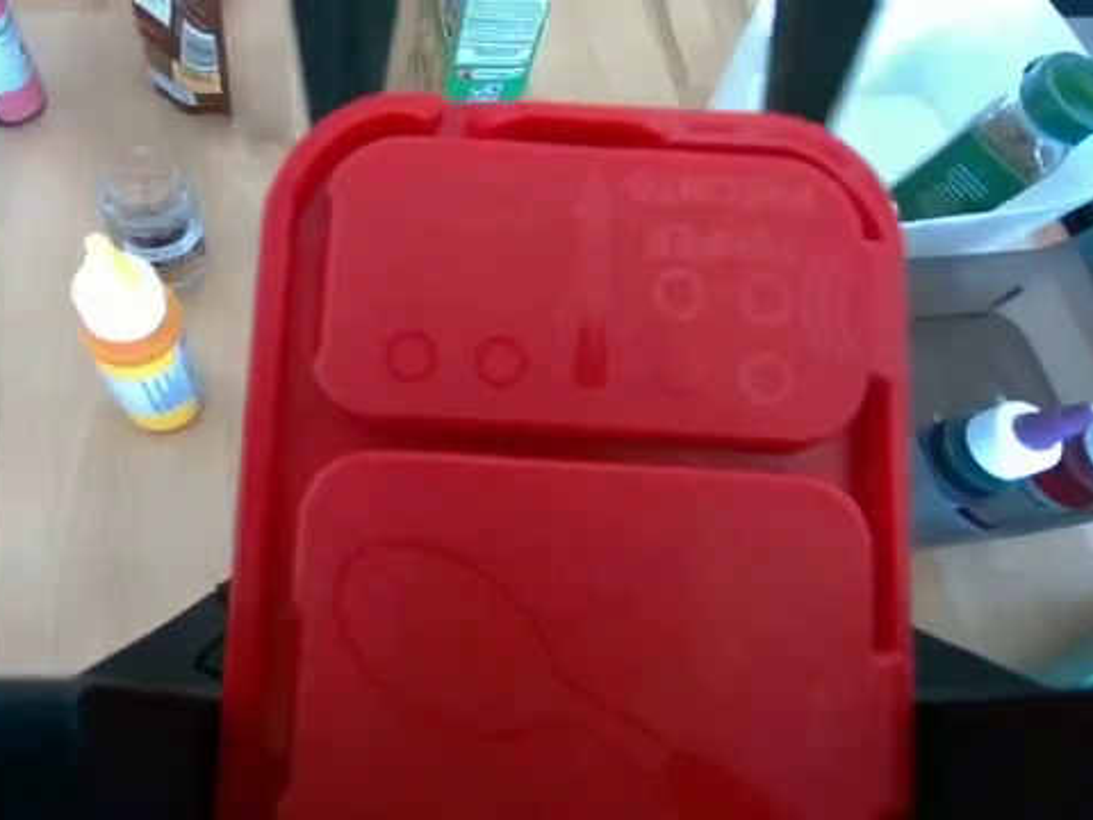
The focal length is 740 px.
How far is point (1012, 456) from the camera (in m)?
0.28
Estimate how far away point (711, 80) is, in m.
0.47
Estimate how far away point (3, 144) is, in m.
0.36
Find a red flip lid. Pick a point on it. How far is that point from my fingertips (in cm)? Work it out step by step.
Where the fingertips would meet: pixel (512, 533), depth ≈ 10.9 cm
Red flip lid: pixel (574, 445), depth ≈ 5.3 cm
Ahead = object depth - fingertip depth = 5.3 - 10.9 = -5.6 cm
Right of the fingertips ≈ -0.1 cm
Down from the fingertips ≈ -1.6 cm
Total distance = √(ahead² + right² + down²) = √((-5.6)² + (-0.1)² + (-1.6)²) = 5.8 cm
